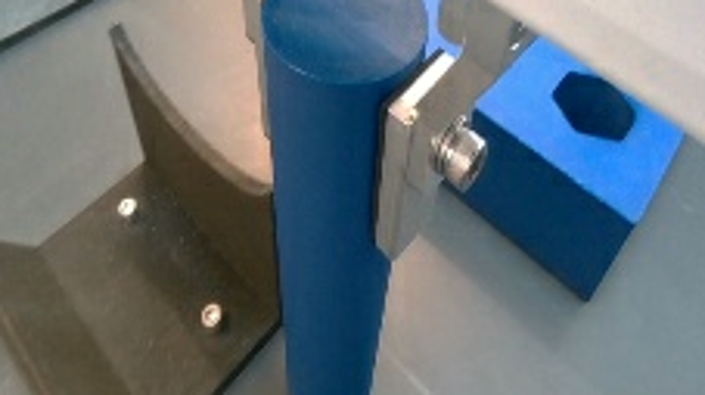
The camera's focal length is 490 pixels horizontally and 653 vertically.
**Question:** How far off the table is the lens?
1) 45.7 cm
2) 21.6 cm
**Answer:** 2

